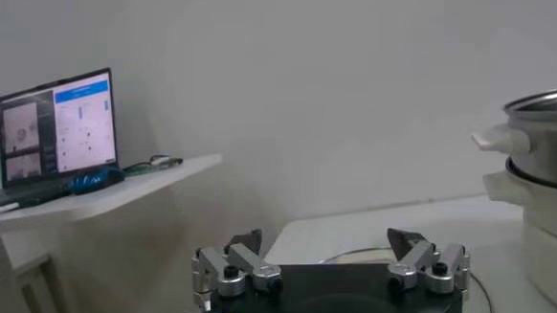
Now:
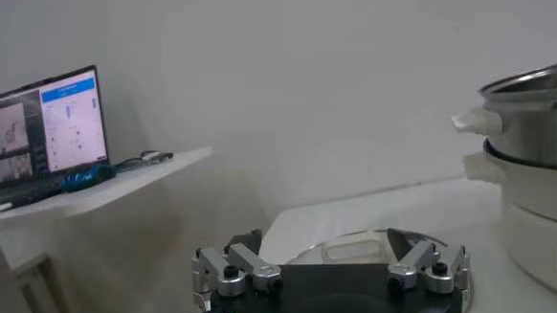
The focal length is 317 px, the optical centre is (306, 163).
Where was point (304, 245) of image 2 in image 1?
[313, 259]
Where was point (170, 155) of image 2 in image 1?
[180, 161]
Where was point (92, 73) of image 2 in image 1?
[106, 75]
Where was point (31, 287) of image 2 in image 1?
[31, 288]
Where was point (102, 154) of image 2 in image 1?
[111, 157]
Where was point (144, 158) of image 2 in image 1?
[153, 162]
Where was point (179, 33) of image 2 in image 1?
[194, 39]
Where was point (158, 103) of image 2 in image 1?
[169, 108]
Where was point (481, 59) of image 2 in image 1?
[499, 76]
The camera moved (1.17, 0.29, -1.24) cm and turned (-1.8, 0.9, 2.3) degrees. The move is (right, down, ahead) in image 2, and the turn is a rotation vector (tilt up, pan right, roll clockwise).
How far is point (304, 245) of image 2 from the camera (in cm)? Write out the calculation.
Match in image 1: (313, 259)
Lens distortion: small
With the camera's turn undone = (313, 259) rotated by (1.8, -0.9, -2.3) degrees = (312, 248)
Shift in x = 312 - 304 = 8 px, too small to triangulate
Estimated depth ≈ 60.0 cm
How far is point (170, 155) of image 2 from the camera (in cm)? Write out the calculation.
Match in image 1: (180, 161)
Lens distortion: small
With the camera's turn undone = (180, 161) rotated by (1.8, -0.9, -2.3) degrees = (174, 156)
Shift in x = 174 - 170 = 4 px, too small to triangulate
Estimated depth ≈ 66.0 cm
